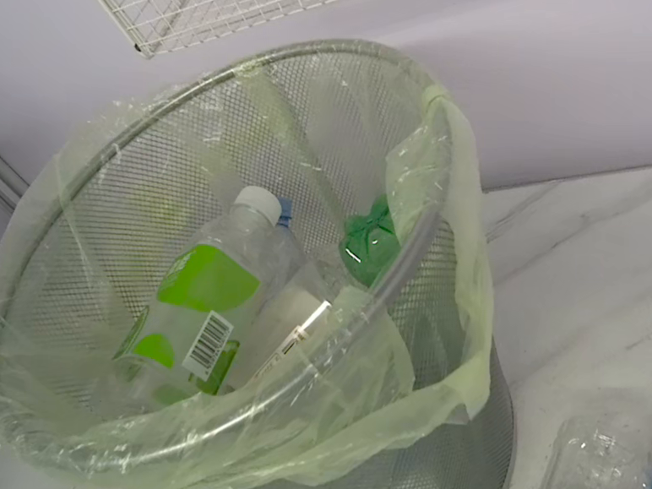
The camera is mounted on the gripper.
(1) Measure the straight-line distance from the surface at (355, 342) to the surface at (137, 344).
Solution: 6.2 in
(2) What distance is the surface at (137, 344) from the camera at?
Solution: 12.7 in
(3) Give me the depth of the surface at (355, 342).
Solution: 8.3 in
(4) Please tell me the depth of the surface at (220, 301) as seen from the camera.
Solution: 13.4 in
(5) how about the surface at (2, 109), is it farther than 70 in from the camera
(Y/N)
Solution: N
